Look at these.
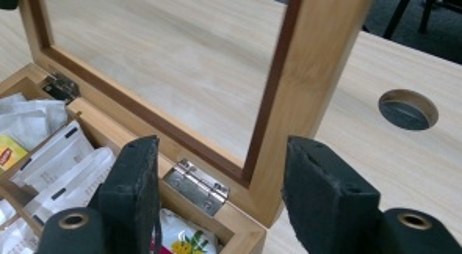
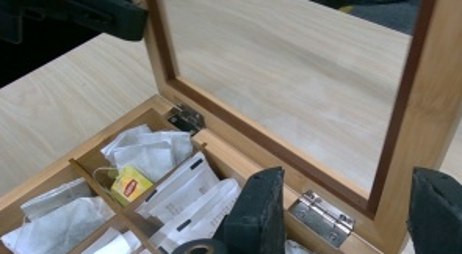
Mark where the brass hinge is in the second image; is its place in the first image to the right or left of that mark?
Left
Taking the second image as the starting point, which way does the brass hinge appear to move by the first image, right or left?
Left
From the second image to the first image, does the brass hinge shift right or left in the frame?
Left
